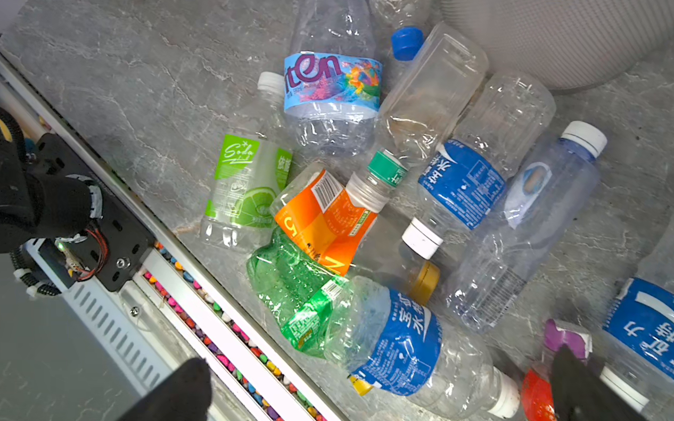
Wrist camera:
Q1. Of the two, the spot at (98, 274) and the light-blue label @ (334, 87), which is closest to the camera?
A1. the light-blue label @ (334, 87)

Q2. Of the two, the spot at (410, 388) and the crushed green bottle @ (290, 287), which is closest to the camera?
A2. the spot at (410, 388)

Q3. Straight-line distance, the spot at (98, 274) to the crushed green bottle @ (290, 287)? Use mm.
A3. 235 mm

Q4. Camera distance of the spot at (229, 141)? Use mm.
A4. 341 mm

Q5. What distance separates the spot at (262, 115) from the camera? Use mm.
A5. 342 mm

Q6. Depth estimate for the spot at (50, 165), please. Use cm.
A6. 45.8 cm

